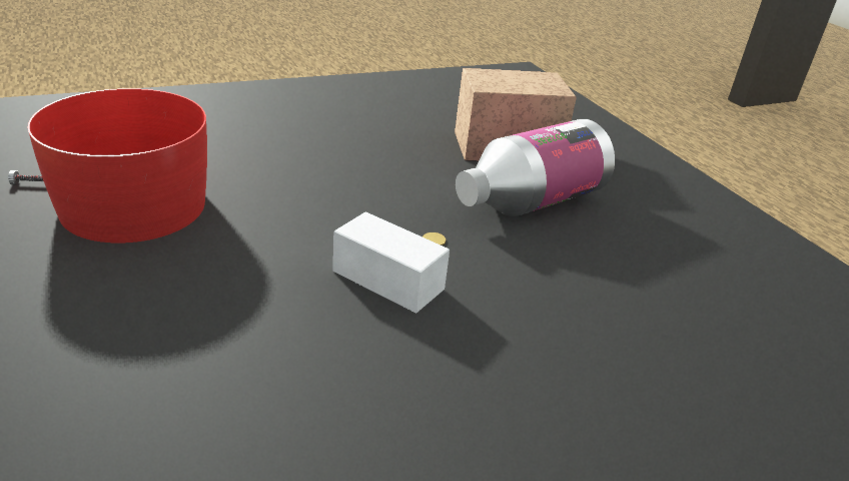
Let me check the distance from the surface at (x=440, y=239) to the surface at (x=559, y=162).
4.8 inches
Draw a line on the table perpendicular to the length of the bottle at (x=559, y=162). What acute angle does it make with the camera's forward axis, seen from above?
36 degrees
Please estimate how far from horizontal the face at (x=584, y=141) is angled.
33 degrees
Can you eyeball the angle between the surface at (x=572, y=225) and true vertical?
90 degrees
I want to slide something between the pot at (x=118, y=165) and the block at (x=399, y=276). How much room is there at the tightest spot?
5.0 inches
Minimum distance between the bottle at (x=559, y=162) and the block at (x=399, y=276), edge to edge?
3.3 inches
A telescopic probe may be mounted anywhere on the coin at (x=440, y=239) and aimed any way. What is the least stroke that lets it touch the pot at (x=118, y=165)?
7.2 inches
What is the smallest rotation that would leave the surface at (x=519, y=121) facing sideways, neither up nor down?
0 degrees
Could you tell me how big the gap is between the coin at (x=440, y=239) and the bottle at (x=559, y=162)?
1.3 inches
